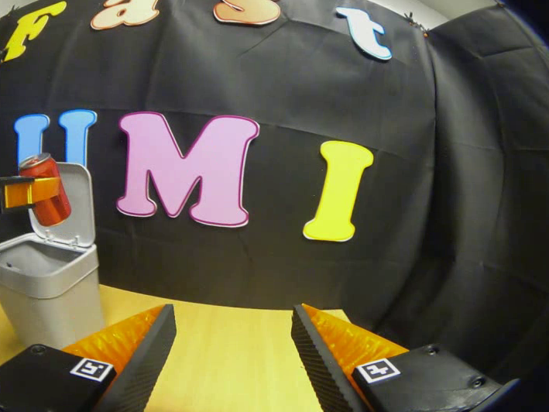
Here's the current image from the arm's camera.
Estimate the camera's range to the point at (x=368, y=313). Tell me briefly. Estimated at 77.1 cm.
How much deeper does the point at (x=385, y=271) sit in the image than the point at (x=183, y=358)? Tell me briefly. My estimate is 28.4 cm.
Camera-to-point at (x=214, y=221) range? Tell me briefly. It's roughly 57.1 cm from the lens.
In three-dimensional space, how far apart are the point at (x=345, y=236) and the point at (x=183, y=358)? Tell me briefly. Somewhere around 53.5 cm.
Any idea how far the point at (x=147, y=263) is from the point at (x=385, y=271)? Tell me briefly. Estimated: 71.9 cm.
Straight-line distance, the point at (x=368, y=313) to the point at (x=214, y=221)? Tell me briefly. Estimated: 66.9 cm.
